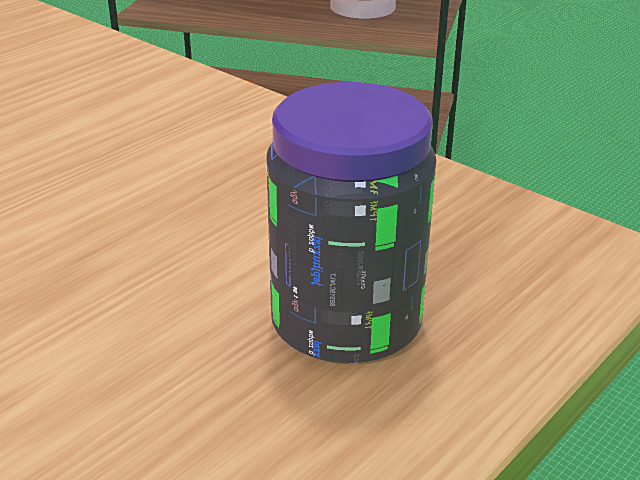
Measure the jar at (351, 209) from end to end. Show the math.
Real span ≈ 12.4 cm
Edges: (351, 82), (351, 363)
Span in pixels = 363 - 82 = 281 px
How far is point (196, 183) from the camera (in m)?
0.547
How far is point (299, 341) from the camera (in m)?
0.407
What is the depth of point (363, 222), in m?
0.363
